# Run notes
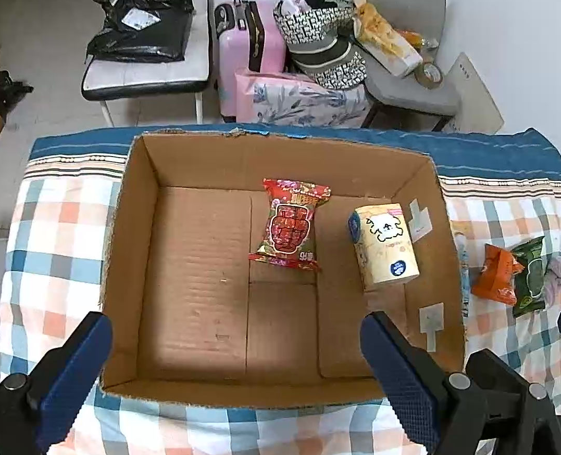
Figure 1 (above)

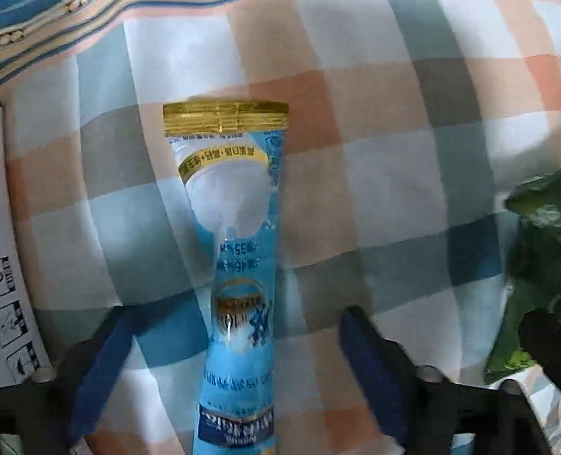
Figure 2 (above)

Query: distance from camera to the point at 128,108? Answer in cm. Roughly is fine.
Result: 11
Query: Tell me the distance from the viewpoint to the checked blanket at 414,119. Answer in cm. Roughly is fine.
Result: 12
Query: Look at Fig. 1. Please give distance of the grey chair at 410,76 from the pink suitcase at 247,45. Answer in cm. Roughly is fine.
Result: 62
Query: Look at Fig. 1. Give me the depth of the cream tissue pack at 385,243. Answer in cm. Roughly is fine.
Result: 36
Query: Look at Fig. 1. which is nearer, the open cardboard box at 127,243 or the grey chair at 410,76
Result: open cardboard box
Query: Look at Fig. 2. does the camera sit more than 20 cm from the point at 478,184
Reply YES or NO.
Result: NO.
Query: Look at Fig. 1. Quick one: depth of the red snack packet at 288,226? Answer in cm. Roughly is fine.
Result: 38
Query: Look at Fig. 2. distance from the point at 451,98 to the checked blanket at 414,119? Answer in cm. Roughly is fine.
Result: 2
